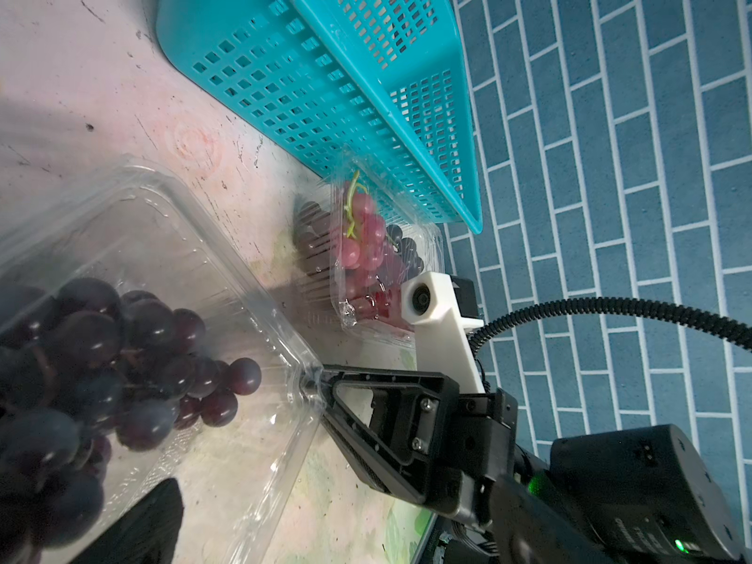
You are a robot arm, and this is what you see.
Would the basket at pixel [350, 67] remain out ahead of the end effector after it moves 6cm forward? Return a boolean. True
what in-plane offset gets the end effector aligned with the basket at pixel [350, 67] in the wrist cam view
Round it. Slide 1cm to the right and 11cm up.
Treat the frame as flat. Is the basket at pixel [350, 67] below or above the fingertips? In the frame, the basket at pixel [350, 67] is above the fingertips.
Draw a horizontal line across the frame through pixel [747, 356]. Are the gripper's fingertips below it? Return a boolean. True.
